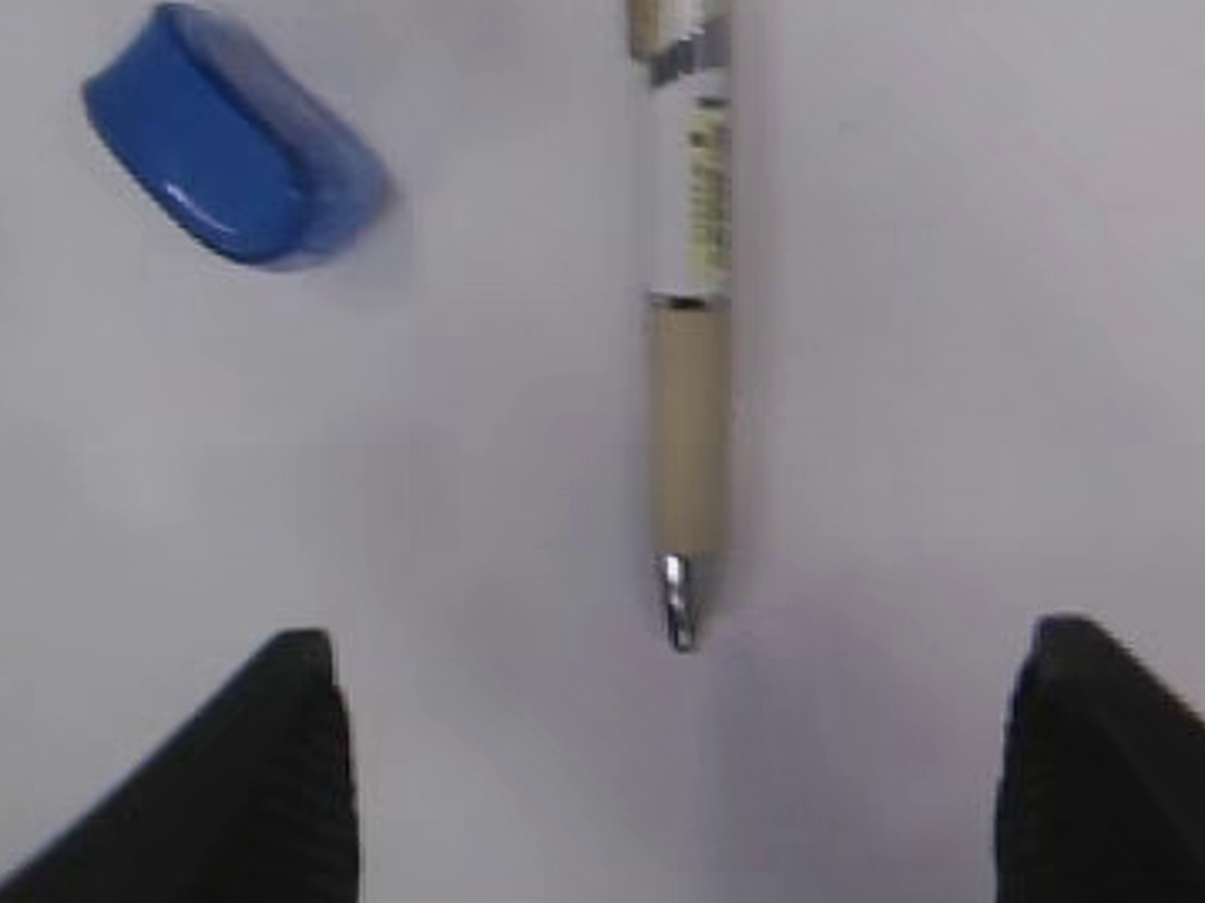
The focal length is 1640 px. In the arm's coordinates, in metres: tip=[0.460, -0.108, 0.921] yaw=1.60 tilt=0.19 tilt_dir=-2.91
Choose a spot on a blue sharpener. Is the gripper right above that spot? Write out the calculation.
Blue sharpener: pixel (233, 135)
Spot straight below the gripper: (687, 298)
Gap right in the image: about -0.059 m
Gap up in the image: about 0.027 m
Image right, in the arm's axes = (cos(yaw), sin(yaw)) = (cos(1.60), sin(1.60)) = (-0.029, 1.000)
Image up, in the arm's axes = (-sin(yaw), cos(yaw)) = (-1.000, -0.029)
Move = gap right * image right + gap up * image up = -0.059 * (-0.029, 1.000) + 0.027 * (-1.000, -0.029) = (-0.025, -0.060) m
Goal = tip + move = (0.460, -0.108) + (-0.025, -0.060) = (0.435, -0.168) m
Distance to move = sqrt((-0.025)^2 + (-0.060)^2) = 0.065 m
Lined up (within 0.02 m)? 0.065 >= 0.02, so no
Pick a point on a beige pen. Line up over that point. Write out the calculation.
Beige pen: pixel (679, 219)
Spot straight below the gripper: (687, 298)
Gap right in the image: about -0.002 m
Gap up in the image: about 0.011 m
Image right, in the arm's axes = (cos(yaw), sin(yaw)) = (cos(1.60), sin(1.60)) = (-0.029, 1.000)
Image up, in the arm's axes = (-sin(yaw), cos(yaw)) = (-1.000, -0.029)
Move = gap right * image right + gap up * image up = -0.002 * (-0.029, 1.000) + 0.011 * (-1.000, -0.029) = (-0.011, -0.002) m
Goal = tip + move = (0.460, -0.108) + (-0.011, -0.002) = (0.449, -0.110) m
Distance to move = sqrt((-0.011)^2 + (-0.002)^2) = 0.011 m
Lined up to begin with (within 0.02 m)? 0.011 < 0.02, so yes
